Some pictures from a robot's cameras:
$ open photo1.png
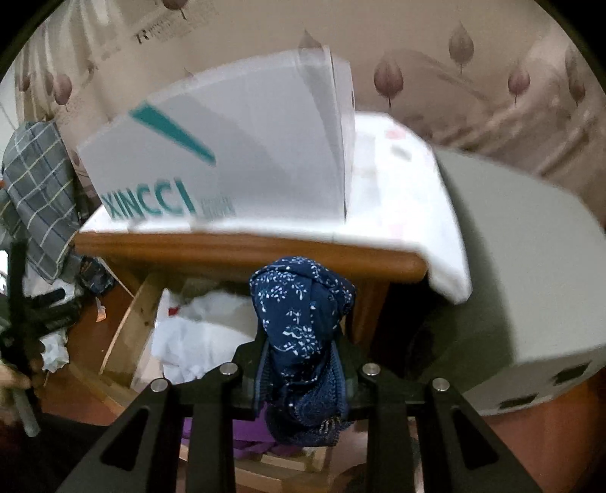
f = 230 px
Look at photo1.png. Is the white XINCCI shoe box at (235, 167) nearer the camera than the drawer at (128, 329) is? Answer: Yes.
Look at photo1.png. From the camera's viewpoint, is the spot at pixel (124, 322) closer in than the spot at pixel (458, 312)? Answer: No.
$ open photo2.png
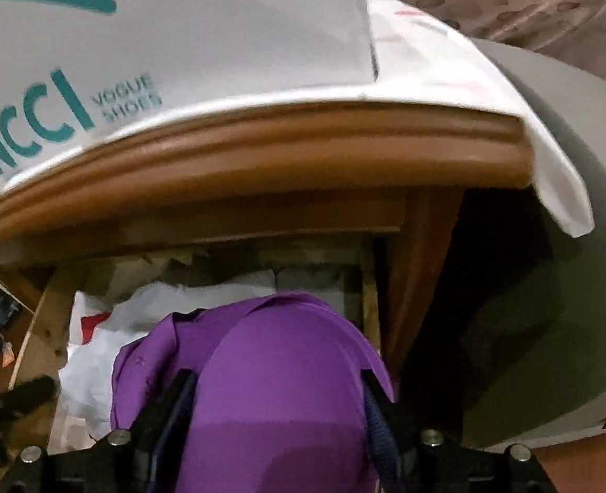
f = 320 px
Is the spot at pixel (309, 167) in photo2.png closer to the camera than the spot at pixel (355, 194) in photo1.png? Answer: Yes.
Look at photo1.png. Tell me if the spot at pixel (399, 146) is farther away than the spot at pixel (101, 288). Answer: No.
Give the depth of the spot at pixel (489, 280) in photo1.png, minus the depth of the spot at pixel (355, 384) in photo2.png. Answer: 2.1 inches.
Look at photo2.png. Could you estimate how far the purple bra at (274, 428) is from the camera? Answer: About 3.2 inches.
